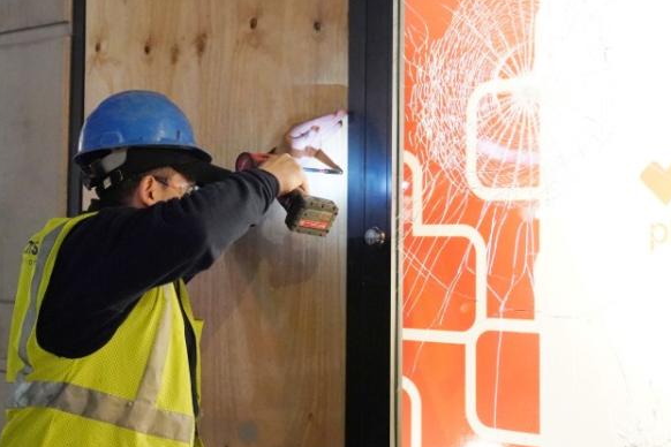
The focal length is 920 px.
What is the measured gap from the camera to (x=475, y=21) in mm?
2251

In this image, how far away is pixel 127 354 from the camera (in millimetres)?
2017

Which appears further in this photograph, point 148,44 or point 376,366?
point 148,44

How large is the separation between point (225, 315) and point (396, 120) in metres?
0.74

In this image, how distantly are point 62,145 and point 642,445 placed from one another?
6.28ft

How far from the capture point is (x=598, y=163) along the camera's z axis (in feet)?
6.90

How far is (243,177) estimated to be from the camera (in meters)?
2.06

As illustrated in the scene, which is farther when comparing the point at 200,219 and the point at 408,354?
the point at 408,354

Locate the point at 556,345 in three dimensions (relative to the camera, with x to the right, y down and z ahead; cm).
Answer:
(51, 28, 216)

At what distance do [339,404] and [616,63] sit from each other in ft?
3.55

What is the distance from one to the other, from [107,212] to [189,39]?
34.3 inches

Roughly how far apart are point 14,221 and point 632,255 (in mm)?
1996

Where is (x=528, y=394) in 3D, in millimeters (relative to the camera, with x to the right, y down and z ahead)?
(453, 401, 2194)

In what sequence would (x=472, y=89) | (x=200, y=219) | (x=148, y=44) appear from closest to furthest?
(x=200, y=219) < (x=472, y=89) < (x=148, y=44)

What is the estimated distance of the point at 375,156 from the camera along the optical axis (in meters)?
2.35

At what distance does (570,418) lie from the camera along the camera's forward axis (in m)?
2.15

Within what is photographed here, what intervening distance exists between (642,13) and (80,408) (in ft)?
4.93

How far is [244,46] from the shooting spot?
2.57 metres

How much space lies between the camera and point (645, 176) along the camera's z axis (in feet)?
6.73

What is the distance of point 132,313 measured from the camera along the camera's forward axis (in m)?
2.04

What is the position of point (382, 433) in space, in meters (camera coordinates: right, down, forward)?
(0.12, 0.52, 2.34)

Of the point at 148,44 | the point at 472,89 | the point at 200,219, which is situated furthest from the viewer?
the point at 148,44

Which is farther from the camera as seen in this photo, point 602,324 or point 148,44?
point 148,44
